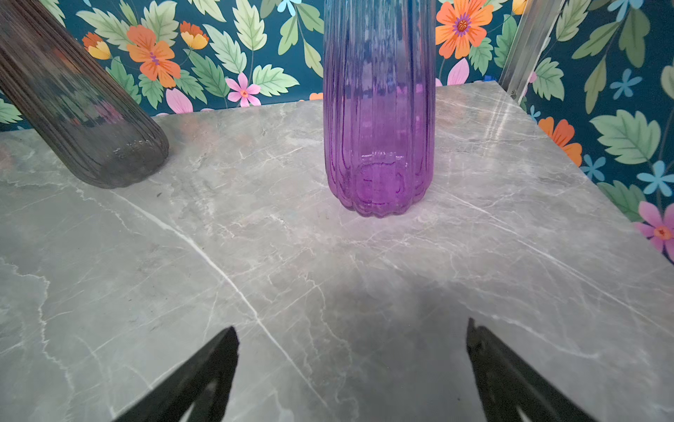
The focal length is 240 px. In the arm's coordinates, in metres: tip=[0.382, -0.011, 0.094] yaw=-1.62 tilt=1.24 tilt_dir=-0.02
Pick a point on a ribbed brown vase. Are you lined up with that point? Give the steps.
Ribbed brown vase: at (106, 139)
Going straight down, the gripper lands at: (359, 384)
Offset right in the image ~ -0.275 m
Offset up in the image ~ 0.202 m
Image right, in the arm's axes = (cos(yaw), sin(yaw)) = (cos(-1.62), sin(-1.62)) = (-0.049, -0.999)
Image up, in the arm's axes = (-sin(yaw), cos(yaw)) = (0.999, -0.049)
Move = offset right * image right + offset up * image up = -0.275 * (-0.049, -0.999) + 0.202 * (0.999, -0.049) = (0.215, 0.265) m
Target = tip + move = (0.382, -0.011) + (0.215, 0.265) = (0.597, 0.254) m
Length of the move = sqrt(0.215**2 + 0.265**2) = 0.341 m
Lined up (within 0.02 m)? 0.341 >= 0.02, so no
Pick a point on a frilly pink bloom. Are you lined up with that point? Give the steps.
Frilly pink bloom: at (242, 93)
Going straight down, the gripper lands at: (359, 384)
Offset right in the image ~ -0.190 m
Offset up in the image ~ 0.384 m
Image right, in the arm's axes = (cos(yaw), sin(yaw)) = (cos(-1.62), sin(-1.62)) = (-0.049, -0.999)
Image up, in the arm's axes = (-sin(yaw), cos(yaw)) = (0.999, -0.049)
Move = offset right * image right + offset up * image up = -0.190 * (-0.049, -0.999) + 0.384 * (0.999, -0.049) = (0.393, 0.171) m
Target = tip + move = (0.382, -0.011) + (0.393, 0.171) = (0.775, 0.160) m
Length of the move = sqrt(0.393**2 + 0.171**2) = 0.429 m
Lined up (within 0.02 m)? 0.429 >= 0.02, so no
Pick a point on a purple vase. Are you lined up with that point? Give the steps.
Purple vase: at (380, 34)
Going straight down, the gripper lands at: (359, 384)
Offset right in the image ~ 0.024 m
Offset up in the image ~ 0.138 m
Image right, in the arm's axes = (cos(yaw), sin(yaw)) = (cos(-1.62), sin(-1.62)) = (-0.049, -0.999)
Image up, in the arm's axes = (-sin(yaw), cos(yaw)) = (0.999, -0.049)
Move = offset right * image right + offset up * image up = 0.024 * (-0.049, -0.999) + 0.138 * (0.999, -0.049) = (0.137, -0.031) m
Target = tip + move = (0.382, -0.011) + (0.137, -0.031) = (0.519, -0.042) m
Length of the move = sqrt(0.137**2 + (-0.031)**2) = 0.140 m
Lined up (within 0.02 m)? 0.140 >= 0.02, so no
